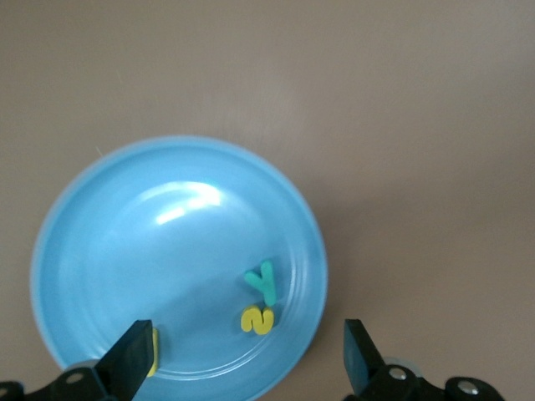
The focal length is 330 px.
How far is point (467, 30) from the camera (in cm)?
26.8
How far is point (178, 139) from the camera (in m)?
0.221
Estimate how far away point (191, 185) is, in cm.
23.5
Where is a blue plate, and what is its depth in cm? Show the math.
Pixel: (155, 236)
Opposite edges: (32, 269), (326, 269)
Size in pixels = 326 - 32 = 294 px
True size ≈ 19.8 cm
Distance = focal length · true size / size in pixels = 330 · 19.8 / 294 = 22.2 cm
